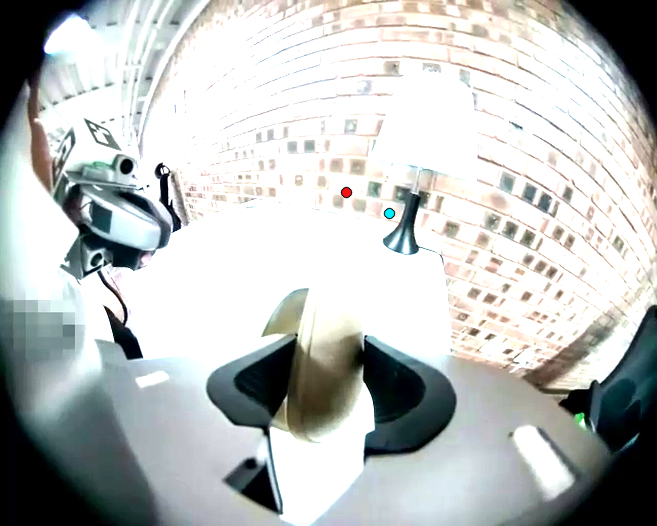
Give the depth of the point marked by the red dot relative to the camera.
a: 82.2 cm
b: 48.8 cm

b

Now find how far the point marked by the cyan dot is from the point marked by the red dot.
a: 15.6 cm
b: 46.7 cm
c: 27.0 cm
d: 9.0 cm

a

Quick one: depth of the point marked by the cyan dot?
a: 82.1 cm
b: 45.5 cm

b

